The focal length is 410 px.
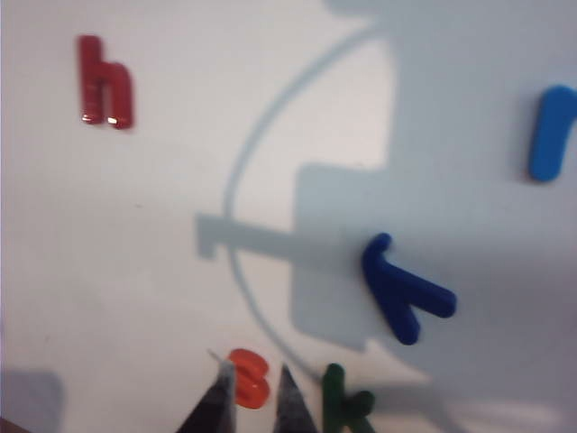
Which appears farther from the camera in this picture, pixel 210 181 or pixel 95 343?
pixel 95 343

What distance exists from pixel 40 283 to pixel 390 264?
173mm

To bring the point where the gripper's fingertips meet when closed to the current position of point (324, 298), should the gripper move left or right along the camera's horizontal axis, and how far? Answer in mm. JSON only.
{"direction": "right", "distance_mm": 20}

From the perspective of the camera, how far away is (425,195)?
0.396 feet

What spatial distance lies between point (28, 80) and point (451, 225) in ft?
0.560

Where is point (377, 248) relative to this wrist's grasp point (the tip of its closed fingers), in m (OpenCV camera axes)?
(0.035, -0.027, 0.031)

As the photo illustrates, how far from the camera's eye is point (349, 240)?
0.134m

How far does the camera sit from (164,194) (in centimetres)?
15.7

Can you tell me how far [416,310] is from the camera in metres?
0.132

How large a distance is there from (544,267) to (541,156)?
0.032 m

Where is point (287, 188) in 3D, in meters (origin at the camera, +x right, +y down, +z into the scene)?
(-0.002, -0.009, 0.137)

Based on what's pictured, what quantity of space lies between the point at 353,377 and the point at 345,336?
0.016 meters

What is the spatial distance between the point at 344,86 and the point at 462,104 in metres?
0.033

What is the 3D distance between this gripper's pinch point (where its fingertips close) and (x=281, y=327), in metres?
0.059

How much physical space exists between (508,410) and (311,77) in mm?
121

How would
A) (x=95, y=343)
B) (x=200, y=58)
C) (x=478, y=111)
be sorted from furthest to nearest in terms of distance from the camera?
(x=95, y=343), (x=200, y=58), (x=478, y=111)

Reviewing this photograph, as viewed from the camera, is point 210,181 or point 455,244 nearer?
point 455,244

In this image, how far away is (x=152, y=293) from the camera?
175 mm

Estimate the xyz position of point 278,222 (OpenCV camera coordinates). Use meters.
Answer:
(-0.005, 0.002, 0.141)

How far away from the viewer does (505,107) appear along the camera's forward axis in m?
0.107

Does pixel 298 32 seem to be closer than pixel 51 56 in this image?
Yes

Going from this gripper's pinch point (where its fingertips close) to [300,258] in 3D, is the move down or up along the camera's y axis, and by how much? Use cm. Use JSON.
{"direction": "up", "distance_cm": 2.2}

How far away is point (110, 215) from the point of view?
0.171 m

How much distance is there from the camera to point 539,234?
0.368 ft

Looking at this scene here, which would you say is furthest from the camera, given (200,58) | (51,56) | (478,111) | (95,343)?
(95,343)

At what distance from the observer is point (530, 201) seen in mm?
111

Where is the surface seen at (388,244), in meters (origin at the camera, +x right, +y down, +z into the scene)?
(0.029, 0.009, 0.127)
